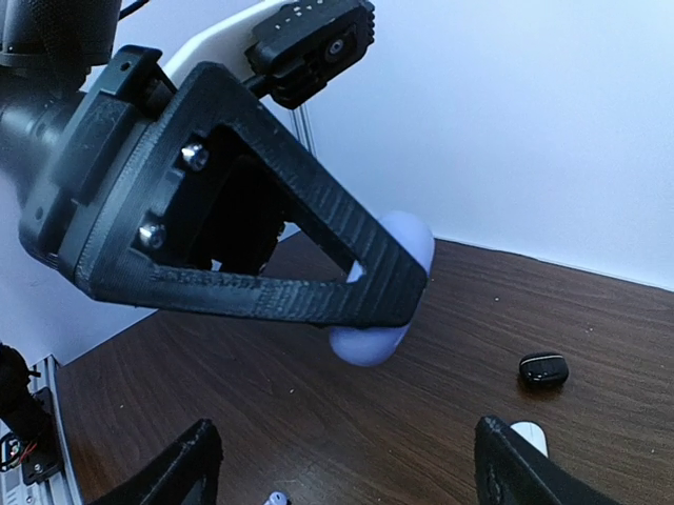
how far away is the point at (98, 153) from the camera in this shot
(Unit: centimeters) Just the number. 7.0
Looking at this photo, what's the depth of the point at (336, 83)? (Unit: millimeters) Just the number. 716
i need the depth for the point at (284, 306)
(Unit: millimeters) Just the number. 77
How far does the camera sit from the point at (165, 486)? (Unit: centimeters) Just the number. 5.8
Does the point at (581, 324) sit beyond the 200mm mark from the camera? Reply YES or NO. YES
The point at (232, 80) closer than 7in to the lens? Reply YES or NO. YES
